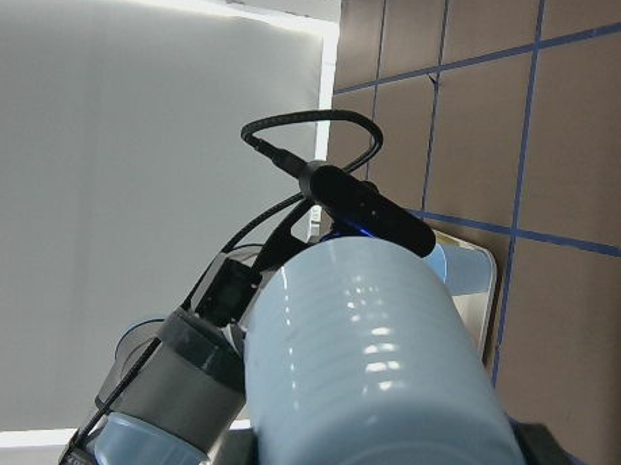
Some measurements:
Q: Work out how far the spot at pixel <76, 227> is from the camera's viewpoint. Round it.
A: 1.63 m
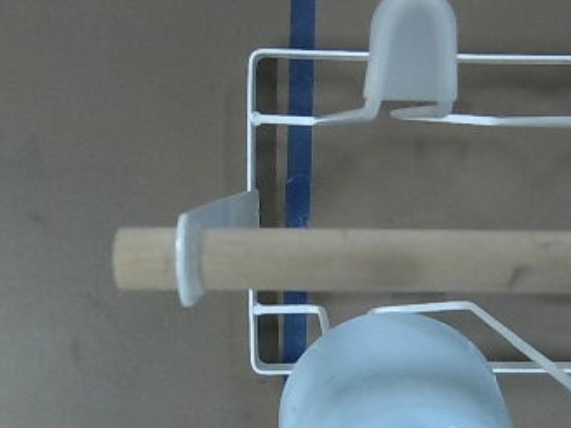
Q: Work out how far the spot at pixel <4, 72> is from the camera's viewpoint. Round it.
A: 0.35 m
